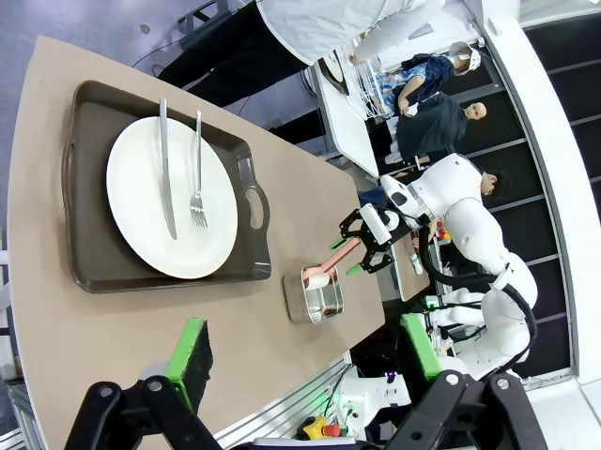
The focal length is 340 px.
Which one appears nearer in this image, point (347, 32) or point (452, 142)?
point (347, 32)

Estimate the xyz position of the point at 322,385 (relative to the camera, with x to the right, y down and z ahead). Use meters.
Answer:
(0.075, 0.499, 1.017)

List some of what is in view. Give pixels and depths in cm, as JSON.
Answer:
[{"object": "plate", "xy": [141, 202], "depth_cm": 43.3}]

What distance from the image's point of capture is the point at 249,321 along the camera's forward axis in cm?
58.8

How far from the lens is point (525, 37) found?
322.5 centimetres

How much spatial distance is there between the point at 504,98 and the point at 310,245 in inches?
163.37

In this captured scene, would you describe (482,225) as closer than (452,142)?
Yes

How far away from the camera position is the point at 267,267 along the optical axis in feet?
2.107

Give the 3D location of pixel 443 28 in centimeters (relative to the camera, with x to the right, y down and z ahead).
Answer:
(187.8, -262.5, 361.6)

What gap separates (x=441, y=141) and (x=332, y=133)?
1.926m

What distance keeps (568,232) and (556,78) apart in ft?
6.410

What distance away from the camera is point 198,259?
497mm

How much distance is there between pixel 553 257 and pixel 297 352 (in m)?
4.187

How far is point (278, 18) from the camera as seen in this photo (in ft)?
3.046

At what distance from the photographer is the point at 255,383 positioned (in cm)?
55.1

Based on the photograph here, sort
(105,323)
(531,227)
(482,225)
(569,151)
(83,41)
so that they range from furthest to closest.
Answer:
1. (531,227)
2. (569,151)
3. (83,41)
4. (482,225)
5. (105,323)

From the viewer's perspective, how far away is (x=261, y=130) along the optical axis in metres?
0.801

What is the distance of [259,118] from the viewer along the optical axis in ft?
8.276
